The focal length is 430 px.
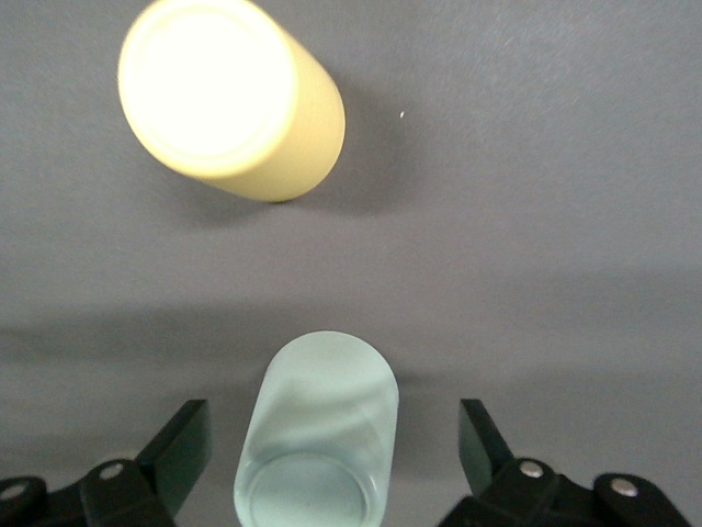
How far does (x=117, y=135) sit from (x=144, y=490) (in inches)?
7.01

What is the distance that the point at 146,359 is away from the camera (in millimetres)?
232

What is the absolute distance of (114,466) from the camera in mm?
107

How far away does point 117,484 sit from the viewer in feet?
0.328

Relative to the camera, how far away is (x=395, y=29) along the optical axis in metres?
0.200

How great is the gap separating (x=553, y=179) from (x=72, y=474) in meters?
0.313

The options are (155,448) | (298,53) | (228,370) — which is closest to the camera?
(155,448)

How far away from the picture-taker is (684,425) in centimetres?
23.3

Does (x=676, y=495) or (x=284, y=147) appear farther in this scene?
(x=676, y=495)

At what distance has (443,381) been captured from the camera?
0.759ft

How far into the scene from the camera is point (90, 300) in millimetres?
226

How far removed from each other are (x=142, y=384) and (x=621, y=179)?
0.904 ft

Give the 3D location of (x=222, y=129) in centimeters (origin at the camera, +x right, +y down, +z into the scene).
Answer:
(-3.9, -4.1, 12.6)

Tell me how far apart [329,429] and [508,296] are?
0.396 feet

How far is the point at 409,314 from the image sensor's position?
0.739ft

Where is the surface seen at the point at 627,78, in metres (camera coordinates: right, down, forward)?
(0.132, -0.090, 0.202)

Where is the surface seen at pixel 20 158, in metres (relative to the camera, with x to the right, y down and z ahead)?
(-0.170, -0.054, 0.214)

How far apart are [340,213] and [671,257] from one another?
17.2 cm

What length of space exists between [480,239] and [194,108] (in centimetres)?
14.9

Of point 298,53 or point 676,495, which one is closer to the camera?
point 298,53

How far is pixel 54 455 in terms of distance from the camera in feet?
0.796

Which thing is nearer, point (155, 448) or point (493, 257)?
point (155, 448)

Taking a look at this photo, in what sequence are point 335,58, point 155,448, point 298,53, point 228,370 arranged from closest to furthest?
point 155,448, point 298,53, point 335,58, point 228,370
